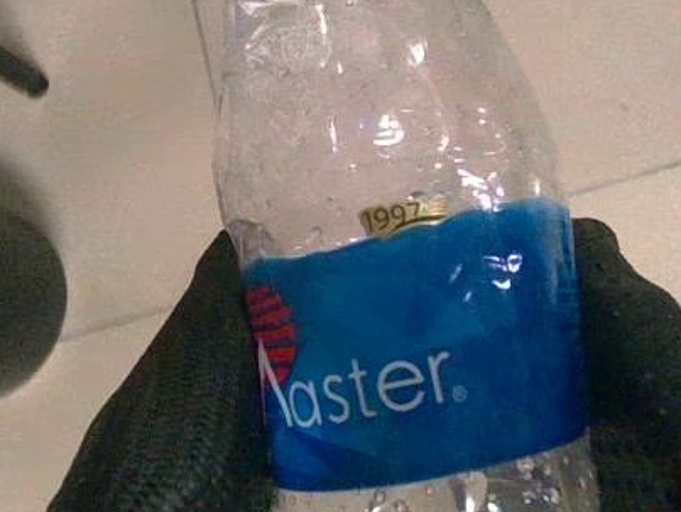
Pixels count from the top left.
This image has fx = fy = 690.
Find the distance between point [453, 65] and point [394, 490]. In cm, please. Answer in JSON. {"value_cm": 4.9}
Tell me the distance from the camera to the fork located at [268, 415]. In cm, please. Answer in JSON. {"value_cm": null}
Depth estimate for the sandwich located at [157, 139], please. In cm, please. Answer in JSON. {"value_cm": null}
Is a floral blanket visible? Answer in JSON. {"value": false}
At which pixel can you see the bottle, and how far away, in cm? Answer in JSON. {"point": [396, 294], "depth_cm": 7.0}
